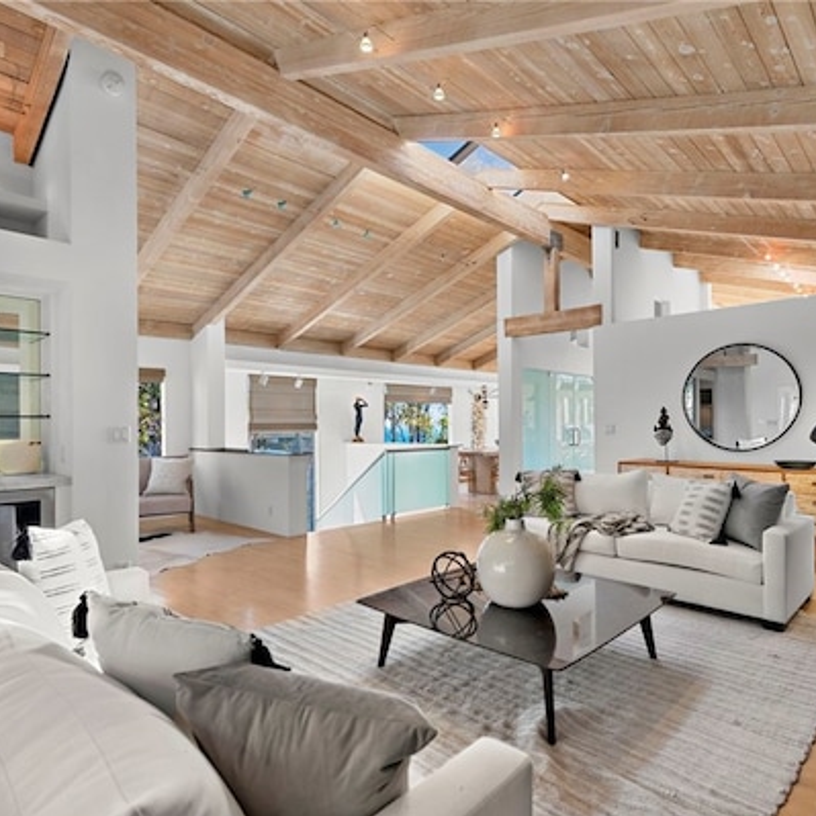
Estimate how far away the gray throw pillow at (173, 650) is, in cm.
122.7
